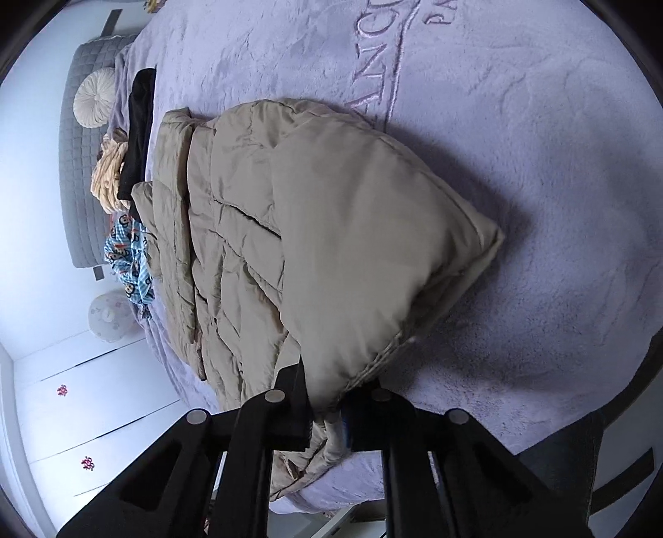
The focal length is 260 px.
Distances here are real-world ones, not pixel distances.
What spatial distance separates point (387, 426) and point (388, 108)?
12.5 centimetres

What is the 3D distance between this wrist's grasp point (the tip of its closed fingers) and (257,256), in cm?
7.8

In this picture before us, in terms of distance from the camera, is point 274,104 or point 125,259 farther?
point 125,259

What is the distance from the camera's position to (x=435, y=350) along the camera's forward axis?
0.342 ft

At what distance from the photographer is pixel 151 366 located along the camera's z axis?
1835 mm

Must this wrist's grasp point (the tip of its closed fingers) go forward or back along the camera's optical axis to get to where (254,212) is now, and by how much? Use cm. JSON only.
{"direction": "forward", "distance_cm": 3.3}

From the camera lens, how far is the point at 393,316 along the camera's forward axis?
0.064 meters

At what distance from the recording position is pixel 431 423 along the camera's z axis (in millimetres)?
68

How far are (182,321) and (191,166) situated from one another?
315mm

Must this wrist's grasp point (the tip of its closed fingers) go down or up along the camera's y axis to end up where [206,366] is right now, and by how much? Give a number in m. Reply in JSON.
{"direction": "down", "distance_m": 0.129}

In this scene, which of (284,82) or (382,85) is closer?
(382,85)

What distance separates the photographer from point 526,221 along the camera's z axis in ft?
0.211

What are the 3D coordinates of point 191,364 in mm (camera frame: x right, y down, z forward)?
(-300, 186, 498)

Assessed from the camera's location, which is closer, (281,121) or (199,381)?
(281,121)

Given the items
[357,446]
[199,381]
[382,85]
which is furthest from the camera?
[199,381]

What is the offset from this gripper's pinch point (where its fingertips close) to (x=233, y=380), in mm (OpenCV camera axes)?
(-123, 97, 181)

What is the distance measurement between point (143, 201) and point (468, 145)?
50.9 centimetres

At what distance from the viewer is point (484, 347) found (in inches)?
3.45

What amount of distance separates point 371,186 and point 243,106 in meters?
0.145

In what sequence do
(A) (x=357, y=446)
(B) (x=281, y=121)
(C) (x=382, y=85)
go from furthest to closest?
1. (B) (x=281, y=121)
2. (C) (x=382, y=85)
3. (A) (x=357, y=446)

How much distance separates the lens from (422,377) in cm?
11.2

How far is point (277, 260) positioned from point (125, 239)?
988mm

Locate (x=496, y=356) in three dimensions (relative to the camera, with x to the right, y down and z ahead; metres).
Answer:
(0.070, 0.030, 0.084)

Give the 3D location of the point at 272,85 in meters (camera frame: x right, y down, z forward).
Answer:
(-0.041, -0.155, 0.154)

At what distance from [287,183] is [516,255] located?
0.088 meters

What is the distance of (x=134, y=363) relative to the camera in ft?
5.754

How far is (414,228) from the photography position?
62 millimetres
